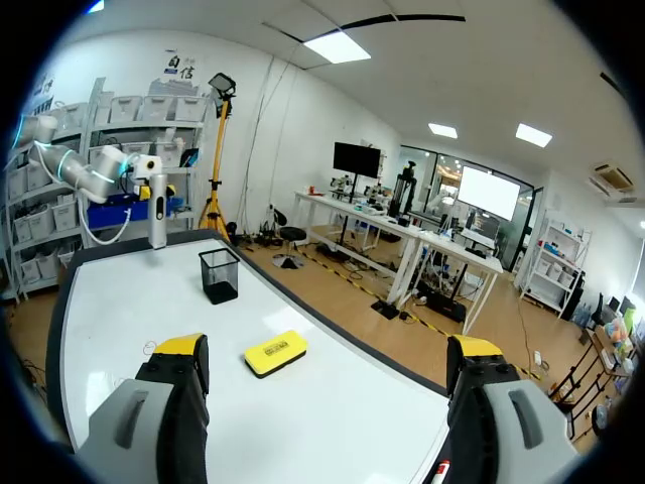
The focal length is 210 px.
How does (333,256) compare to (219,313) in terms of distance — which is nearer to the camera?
(219,313)

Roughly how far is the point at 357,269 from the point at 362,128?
3.063 m

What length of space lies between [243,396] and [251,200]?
2.744 m

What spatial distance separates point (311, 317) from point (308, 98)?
3.301 meters

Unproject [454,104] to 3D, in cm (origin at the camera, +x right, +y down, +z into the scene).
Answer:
(196.6, -222.0, 231.7)

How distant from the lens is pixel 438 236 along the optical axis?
178.9cm

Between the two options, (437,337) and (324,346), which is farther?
(437,337)

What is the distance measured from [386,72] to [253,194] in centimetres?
251.6

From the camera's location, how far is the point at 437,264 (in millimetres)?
2772

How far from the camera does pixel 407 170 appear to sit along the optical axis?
12.913 ft

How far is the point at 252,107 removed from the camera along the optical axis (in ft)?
6.966

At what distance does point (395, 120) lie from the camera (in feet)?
13.423

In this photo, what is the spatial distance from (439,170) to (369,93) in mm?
3133

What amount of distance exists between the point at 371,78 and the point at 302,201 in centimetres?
224.4

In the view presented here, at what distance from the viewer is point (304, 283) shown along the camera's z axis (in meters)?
2.051

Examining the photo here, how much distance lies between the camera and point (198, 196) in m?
2.083

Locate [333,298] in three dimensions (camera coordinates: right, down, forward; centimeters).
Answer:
(4.8, 47.5, 190.2)

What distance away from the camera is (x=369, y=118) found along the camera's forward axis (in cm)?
393.9

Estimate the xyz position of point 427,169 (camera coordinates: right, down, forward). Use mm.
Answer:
(2744, -2112, 5106)

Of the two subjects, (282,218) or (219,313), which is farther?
(282,218)

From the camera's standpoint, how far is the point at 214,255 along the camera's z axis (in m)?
0.443

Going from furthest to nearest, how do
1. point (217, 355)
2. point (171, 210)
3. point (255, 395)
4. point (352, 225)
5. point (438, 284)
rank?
point (352, 225) > point (438, 284) > point (171, 210) > point (217, 355) > point (255, 395)

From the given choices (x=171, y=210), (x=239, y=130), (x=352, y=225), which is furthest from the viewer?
(x=352, y=225)
